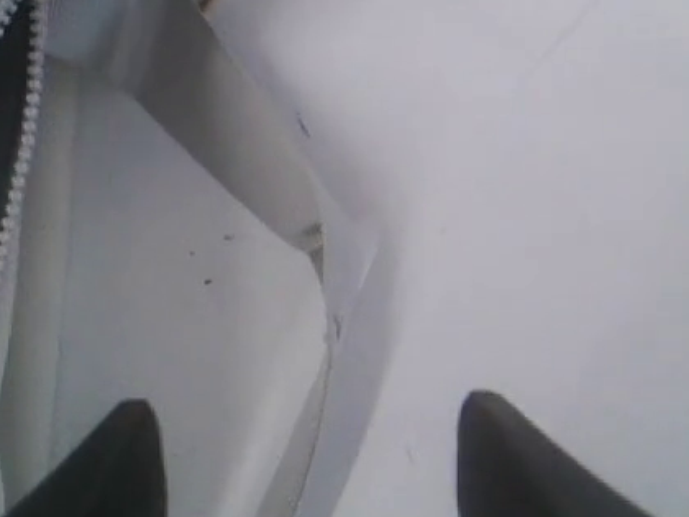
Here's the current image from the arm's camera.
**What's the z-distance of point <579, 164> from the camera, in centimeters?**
22.2

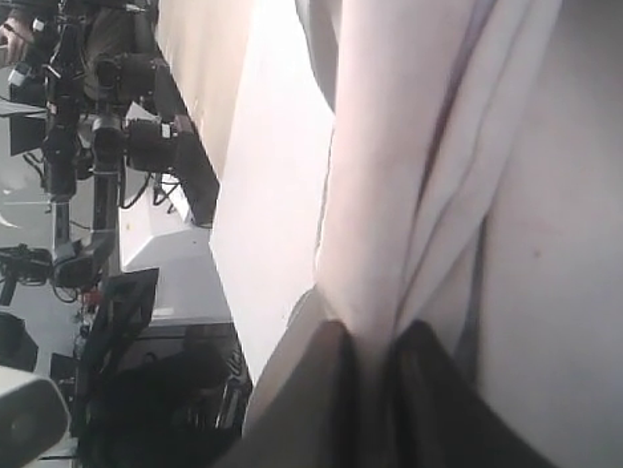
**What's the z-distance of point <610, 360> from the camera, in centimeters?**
13.2

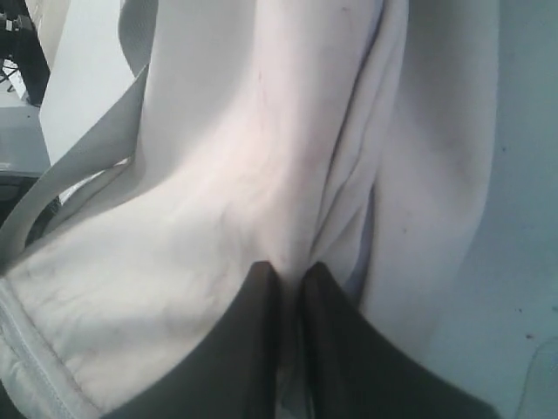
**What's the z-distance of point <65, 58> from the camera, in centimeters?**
74.6

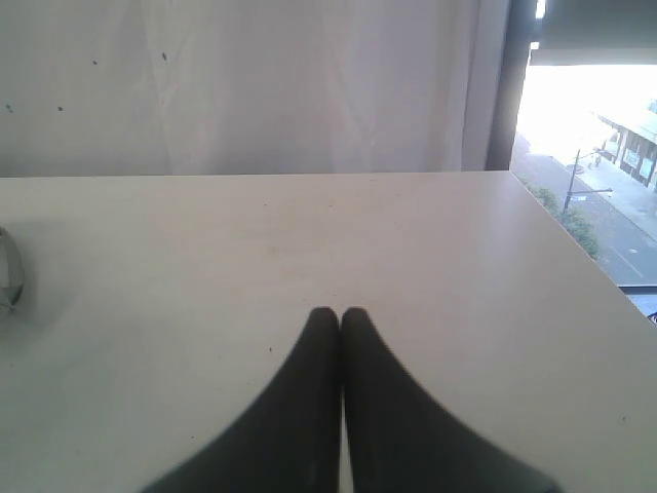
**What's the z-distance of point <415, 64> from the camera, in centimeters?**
75.5

